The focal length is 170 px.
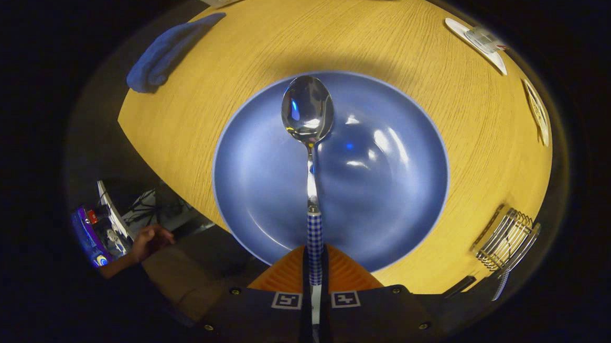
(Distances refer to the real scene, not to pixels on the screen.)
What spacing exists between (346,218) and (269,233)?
7.6 centimetres

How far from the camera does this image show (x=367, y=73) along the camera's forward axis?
127 mm

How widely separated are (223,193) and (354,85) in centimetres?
15.1

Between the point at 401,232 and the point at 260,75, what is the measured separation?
22.6 centimetres

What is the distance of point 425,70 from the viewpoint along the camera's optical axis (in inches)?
4.44

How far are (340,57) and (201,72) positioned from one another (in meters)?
0.18

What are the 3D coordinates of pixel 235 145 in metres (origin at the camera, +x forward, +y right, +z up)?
(0.136, -0.059, 0.025)

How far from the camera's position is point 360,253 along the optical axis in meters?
0.14

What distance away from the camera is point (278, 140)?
0.14m

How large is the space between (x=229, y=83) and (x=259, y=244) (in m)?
0.20

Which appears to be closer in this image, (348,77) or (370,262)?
(348,77)

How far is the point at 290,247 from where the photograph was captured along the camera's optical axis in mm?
155

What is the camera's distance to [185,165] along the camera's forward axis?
0.591 feet

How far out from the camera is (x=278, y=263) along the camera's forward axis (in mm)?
102

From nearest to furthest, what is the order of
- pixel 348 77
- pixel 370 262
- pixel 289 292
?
pixel 289 292, pixel 348 77, pixel 370 262

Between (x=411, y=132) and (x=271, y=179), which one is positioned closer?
(x=411, y=132)

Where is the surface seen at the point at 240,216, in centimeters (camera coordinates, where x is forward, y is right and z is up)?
(15.0, -6.2, -4.8)

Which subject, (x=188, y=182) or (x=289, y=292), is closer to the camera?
(x=289, y=292)

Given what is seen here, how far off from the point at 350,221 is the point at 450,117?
0.16 meters

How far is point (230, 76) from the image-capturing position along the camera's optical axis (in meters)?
0.15

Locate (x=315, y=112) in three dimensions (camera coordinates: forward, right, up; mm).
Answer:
(123, 7, 51)

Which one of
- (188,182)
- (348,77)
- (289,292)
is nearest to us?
(289,292)

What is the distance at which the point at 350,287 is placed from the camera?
0.07 meters
